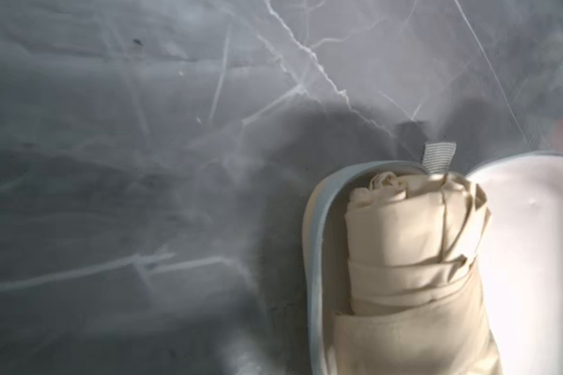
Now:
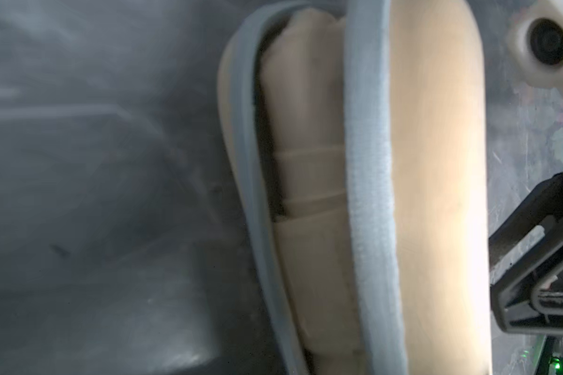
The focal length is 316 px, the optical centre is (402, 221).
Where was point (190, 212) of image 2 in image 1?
[253, 325]
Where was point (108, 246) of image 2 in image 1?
[199, 350]
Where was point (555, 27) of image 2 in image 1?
moved
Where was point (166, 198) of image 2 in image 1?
[240, 315]
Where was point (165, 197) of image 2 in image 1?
[239, 315]
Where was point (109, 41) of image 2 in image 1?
[228, 218]
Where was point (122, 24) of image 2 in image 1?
[237, 206]
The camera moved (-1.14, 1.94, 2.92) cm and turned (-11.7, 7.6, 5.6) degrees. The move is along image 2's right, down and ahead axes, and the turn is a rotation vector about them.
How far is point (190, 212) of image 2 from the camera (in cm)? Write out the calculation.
Match in image 1: (253, 325)
Lens distortion: small, but non-square pixels can throw off triangulation
Depth by eye: about 7.8 cm
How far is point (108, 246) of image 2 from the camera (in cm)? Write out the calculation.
Match in image 1: (199, 350)
Lens distortion: small, but non-square pixels can throw off triangulation
Depth by eye: about 6.5 cm
